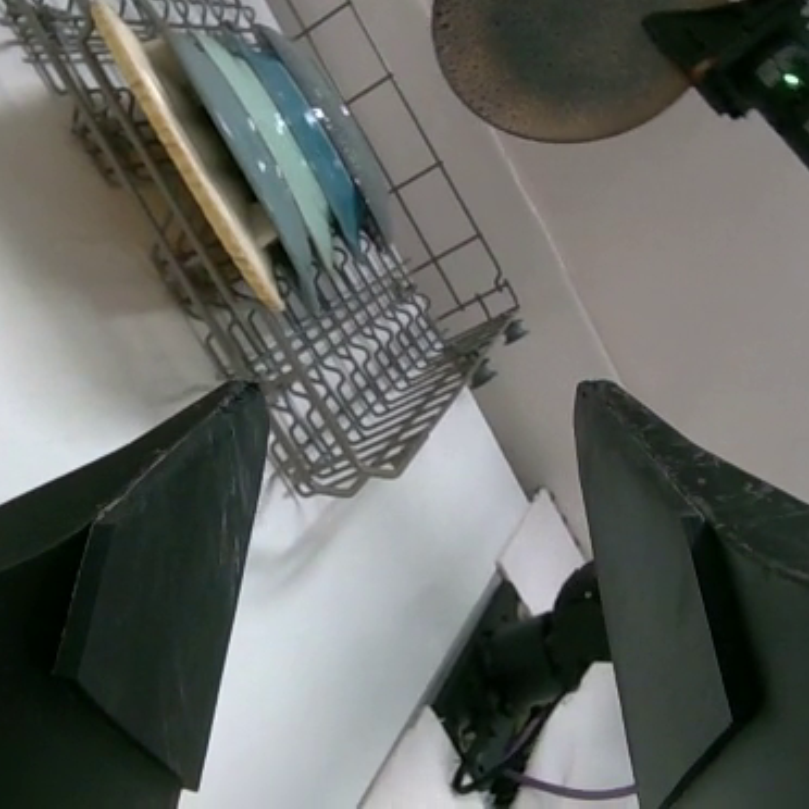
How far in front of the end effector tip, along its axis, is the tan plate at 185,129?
about 10.6 inches
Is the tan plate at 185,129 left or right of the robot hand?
left
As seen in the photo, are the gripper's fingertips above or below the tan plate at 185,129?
below
